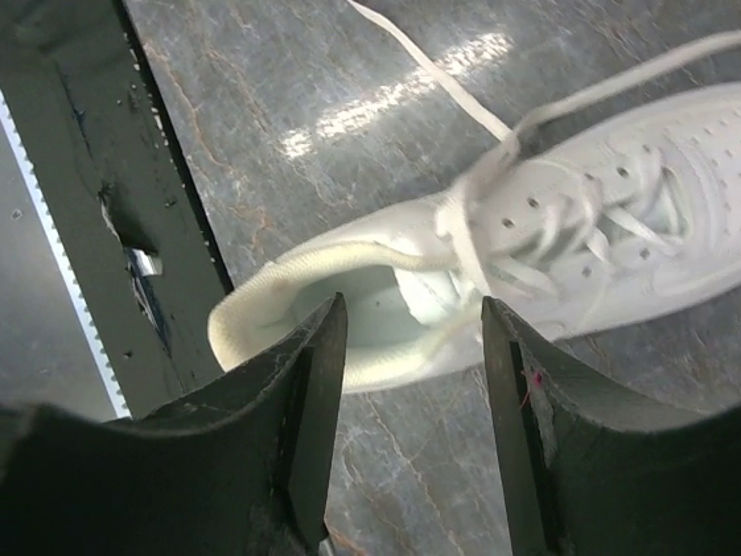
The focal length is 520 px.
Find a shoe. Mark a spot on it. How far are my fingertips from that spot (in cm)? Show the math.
Where the fingertips would meet: pixel (413, 312), depth ~ 14.9 cm
Shoe: pixel (665, 206), depth ~ 20.4 cm
Ahead = object depth - fingertip depth = 20.4 - 14.9 = 5.5 cm
Right of the fingertips ~ 9.9 cm
Down from the fingertips ~ -3.4 cm
Total distance = sqrt(ahead**2 + right**2 + down**2) = sqrt(5.5**2 + 9.9**2 + (-3.4)**2) = 11.8 cm
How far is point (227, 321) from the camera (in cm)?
21.1
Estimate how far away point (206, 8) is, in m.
0.327
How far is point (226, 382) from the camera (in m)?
0.088
